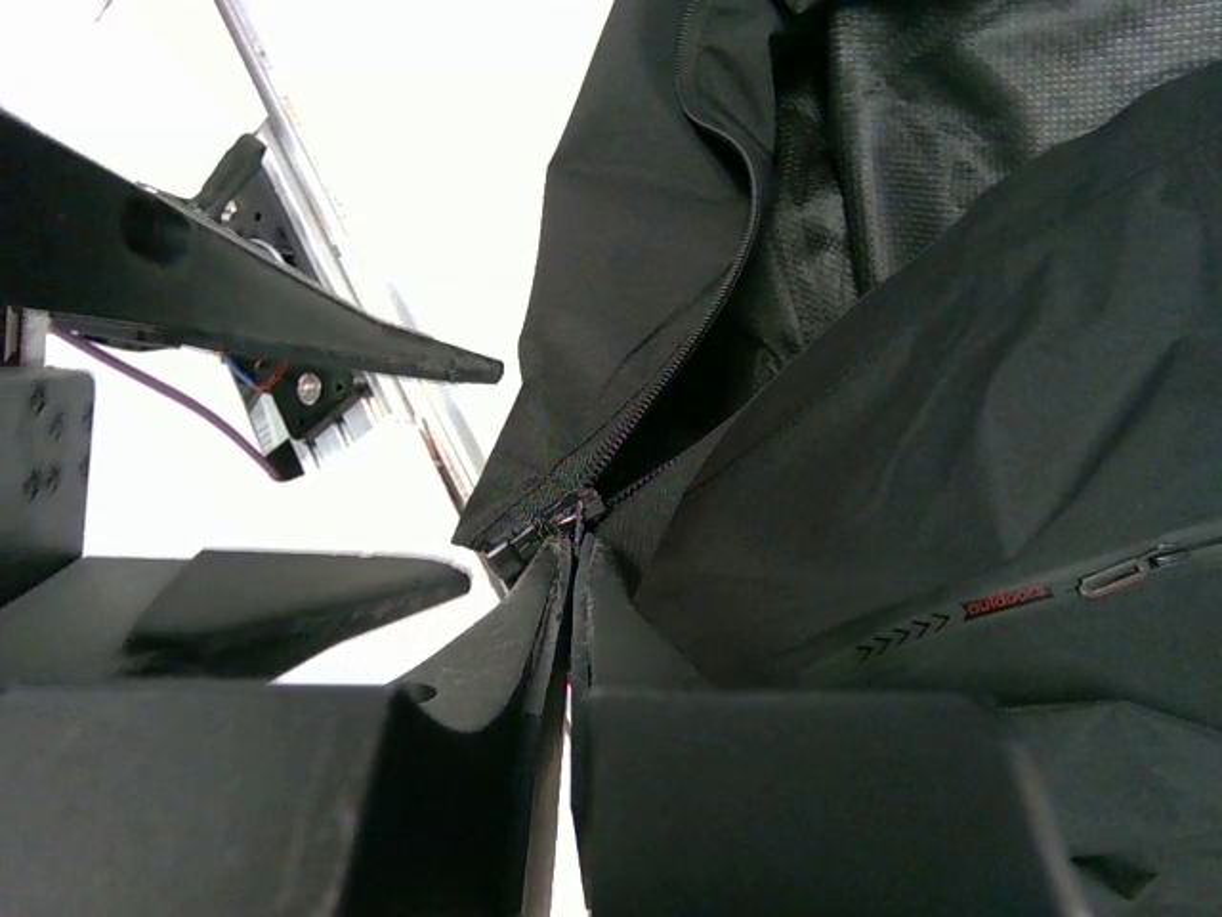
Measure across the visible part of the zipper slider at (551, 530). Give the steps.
Physical span ≈ 2.7 cm
Opposite edges: (496, 572), (600, 495)
Span in pixels = sqrt((600 - 496)^2 + (572 - 495)^2) = 129 px
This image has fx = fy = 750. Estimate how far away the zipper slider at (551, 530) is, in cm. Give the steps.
Depth = focal length * physical span / span in pixels = 750 * 2.7 / 129 = 15.7 cm
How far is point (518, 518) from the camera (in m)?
0.158
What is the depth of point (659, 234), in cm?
27.1
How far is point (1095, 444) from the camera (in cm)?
29.6
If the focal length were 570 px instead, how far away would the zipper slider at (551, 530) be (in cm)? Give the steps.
Depth = focal length * physical span / span in pixels = 570 * 2.7 / 129 = 11.9 cm
